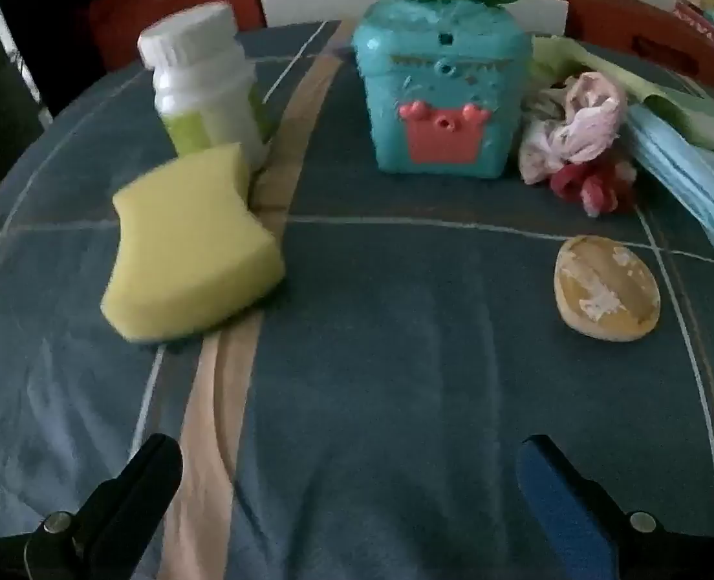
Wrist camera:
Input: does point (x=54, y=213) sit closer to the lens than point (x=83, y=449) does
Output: No.
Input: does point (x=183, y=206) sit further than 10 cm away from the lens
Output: Yes.
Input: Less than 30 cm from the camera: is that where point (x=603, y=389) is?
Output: Yes.
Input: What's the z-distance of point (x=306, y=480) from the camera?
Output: 12.1 cm.
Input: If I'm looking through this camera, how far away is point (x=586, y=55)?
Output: 17.6 cm.
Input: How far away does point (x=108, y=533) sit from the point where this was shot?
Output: 5.7 cm.
